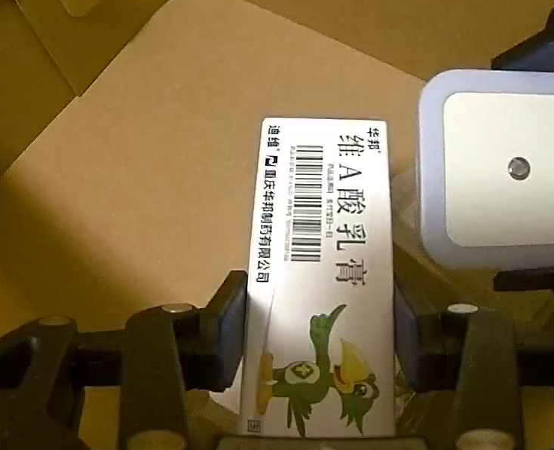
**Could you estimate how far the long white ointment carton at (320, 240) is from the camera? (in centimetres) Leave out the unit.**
15.5

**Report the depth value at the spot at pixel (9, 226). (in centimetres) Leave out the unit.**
27.9

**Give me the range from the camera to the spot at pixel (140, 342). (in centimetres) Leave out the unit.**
9.7

